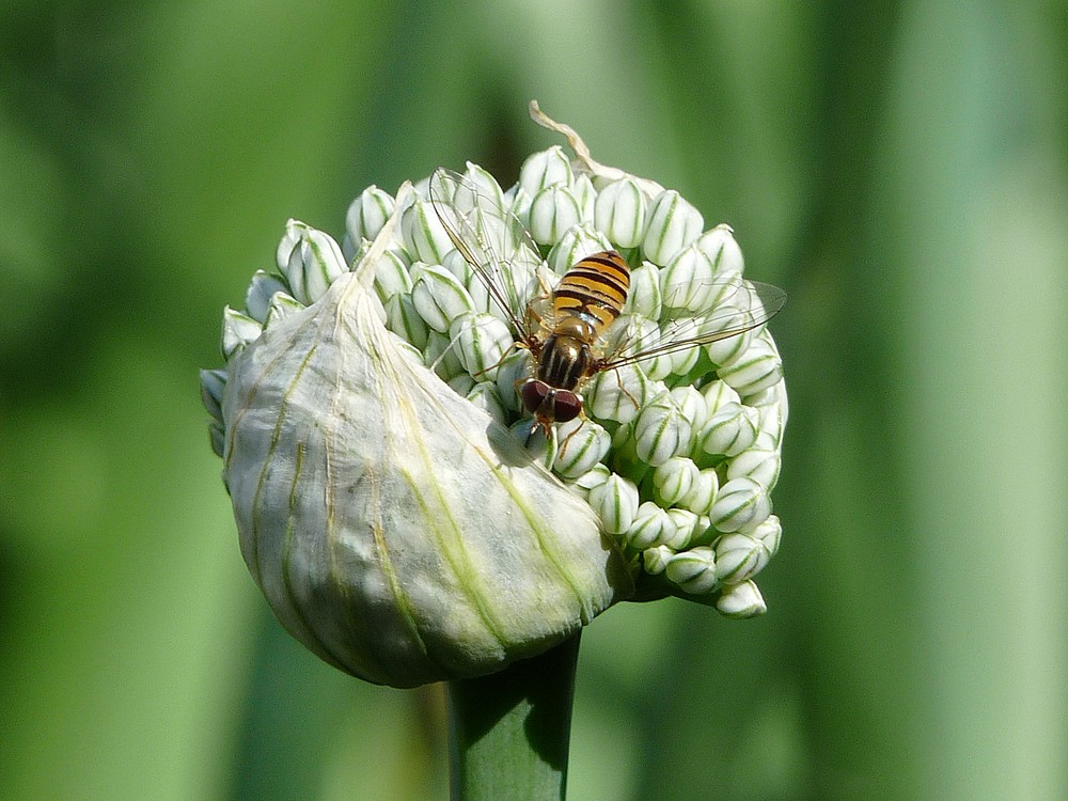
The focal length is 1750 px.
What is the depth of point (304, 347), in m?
0.110
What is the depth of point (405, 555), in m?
0.109
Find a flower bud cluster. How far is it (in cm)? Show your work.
Pixel: (633, 417)
Edge pixels: (287, 224), (774, 481)
Apparent size = √((774 − 287)² + (481 − 224)²) = 551 px
Real size ≈ 3.8 cm
Depth = focal length × real size ÷ apparent size = 1750 × 3.8 ÷ 551 = 12.1 cm
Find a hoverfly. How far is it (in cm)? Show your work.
Pixel: (577, 302)
Edge pixels: (436, 213), (753, 328)
Apparent size = √((753 − 436)² + (328 − 213)²) = 337 px
Real size ≈ 2.3 cm
Depth = focal length × real size ÷ apparent size = 1750 × 2.3 ÷ 337 = 11.9 cm
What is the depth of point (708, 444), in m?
0.119
